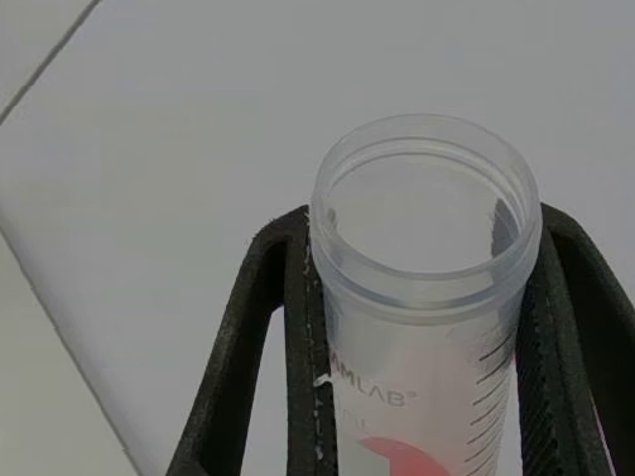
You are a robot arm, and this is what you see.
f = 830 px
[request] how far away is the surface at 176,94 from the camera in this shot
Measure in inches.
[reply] Approximately 16.1 inches.
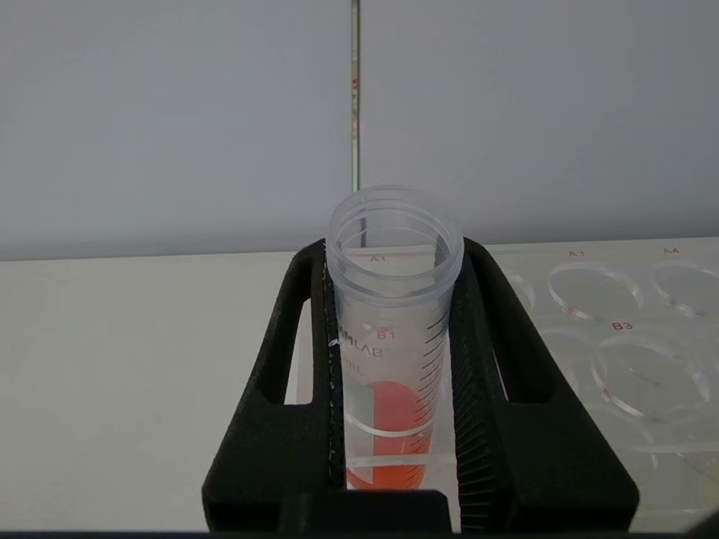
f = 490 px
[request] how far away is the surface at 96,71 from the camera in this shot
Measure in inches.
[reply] Approximately 9.2 inches.
